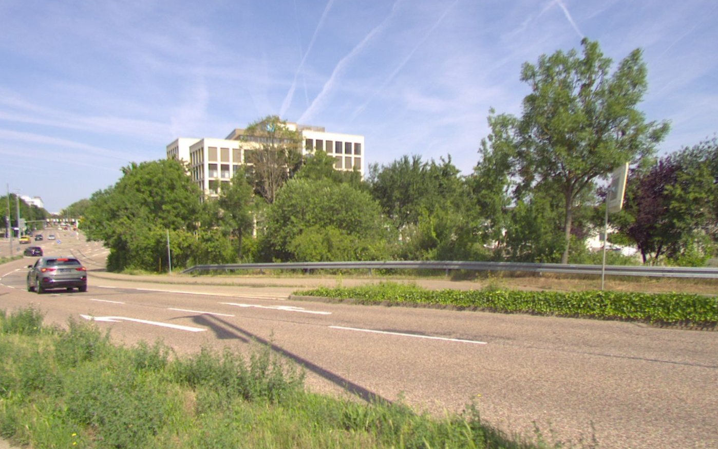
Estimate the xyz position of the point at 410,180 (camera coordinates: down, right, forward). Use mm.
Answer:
(-3474, 4134, 41893)

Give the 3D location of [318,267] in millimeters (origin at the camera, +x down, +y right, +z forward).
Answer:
(2096, -2047, 25549)

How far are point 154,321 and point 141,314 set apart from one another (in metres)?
2.35

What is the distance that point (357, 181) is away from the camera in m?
47.9

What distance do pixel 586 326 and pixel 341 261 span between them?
18569 mm

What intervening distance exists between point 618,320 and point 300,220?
86.4 ft

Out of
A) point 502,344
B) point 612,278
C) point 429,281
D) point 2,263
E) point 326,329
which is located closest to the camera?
point 502,344

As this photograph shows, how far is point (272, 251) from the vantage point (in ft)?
125

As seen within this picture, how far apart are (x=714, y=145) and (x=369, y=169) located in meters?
26.7

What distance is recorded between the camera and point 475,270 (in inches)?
802

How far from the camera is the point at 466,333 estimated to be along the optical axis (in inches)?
338

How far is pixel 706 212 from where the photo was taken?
32291 mm

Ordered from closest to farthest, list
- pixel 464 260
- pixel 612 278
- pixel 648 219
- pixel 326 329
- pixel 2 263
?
pixel 326 329, pixel 612 278, pixel 464 260, pixel 648 219, pixel 2 263

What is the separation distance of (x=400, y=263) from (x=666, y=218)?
22.1 metres

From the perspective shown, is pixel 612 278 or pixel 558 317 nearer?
pixel 558 317

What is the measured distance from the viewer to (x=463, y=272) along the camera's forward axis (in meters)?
20.7

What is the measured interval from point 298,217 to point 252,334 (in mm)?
25113

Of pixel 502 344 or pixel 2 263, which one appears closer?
pixel 502 344

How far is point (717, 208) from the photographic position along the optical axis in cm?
3378

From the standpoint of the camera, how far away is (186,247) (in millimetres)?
42030

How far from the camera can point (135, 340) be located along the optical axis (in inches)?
332

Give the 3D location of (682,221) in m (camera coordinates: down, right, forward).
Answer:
(-0.14, 20.14, 32.69)

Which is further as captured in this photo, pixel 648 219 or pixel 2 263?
pixel 2 263
